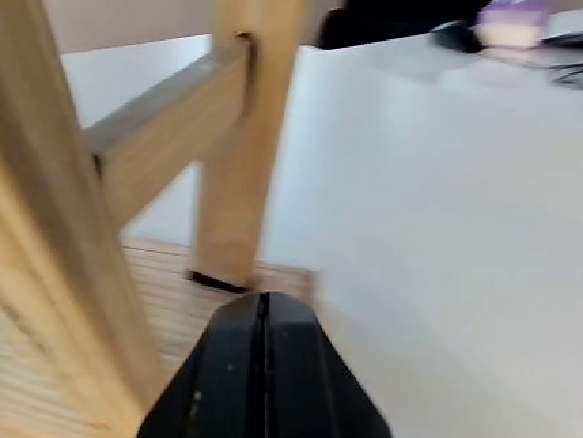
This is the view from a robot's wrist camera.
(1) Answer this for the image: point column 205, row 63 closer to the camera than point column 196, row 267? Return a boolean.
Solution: True
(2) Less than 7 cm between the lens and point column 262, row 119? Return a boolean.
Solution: False
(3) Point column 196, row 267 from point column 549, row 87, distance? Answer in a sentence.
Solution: It's about 54.9 cm.
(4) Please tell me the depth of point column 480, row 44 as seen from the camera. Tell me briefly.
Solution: Maybe 73.9 cm.
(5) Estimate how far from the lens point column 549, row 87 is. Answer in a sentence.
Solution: The depth is 57.2 cm.
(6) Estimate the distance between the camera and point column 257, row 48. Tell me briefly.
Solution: Estimated at 16.2 cm.
